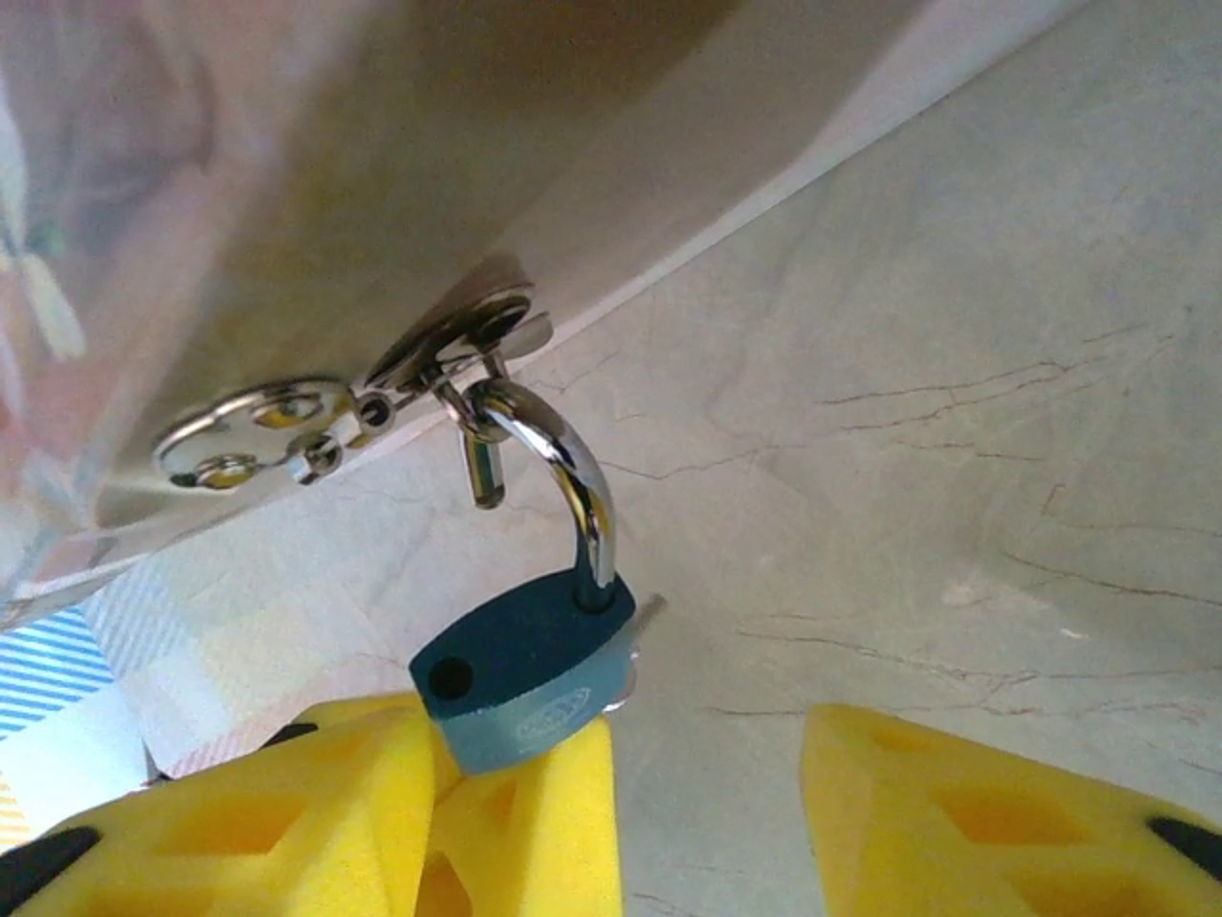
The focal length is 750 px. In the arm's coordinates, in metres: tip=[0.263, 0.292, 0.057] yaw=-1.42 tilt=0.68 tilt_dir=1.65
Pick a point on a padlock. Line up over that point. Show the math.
Padlock: pixel (520, 673)
Going straight down, the gripper lands at: (787, 579)
Gap right in the picture ≈ 0.000 m
Gap up in the picture ≈ 0.020 m (measured in the arm's xy plane; from this camera angle, the point appears below the landing spot)
Picture right, in the arm's axes = (cos(yaw), sin(yaw)) = (cos(-1.42), sin(-1.42)) = (0.150, -0.989)
Picture up, in the arm's axes = (-sin(yaw), cos(yaw)) = (0.989, 0.150)
Move = gap right · picture right + gap up · picture up = 0.000 · (0.150, -0.989) + 0.020 · (0.989, 0.150) = (0.020, 0.003) m
Target = tip + move = (0.263, 0.292) + (0.020, 0.003) = (0.283, 0.295) m
Length of the move = √(0.020² + 0.003²) = 0.02022 m
Lined up to begin with (within 0.02 m)? 0.02022 ≥ 0.02, so no
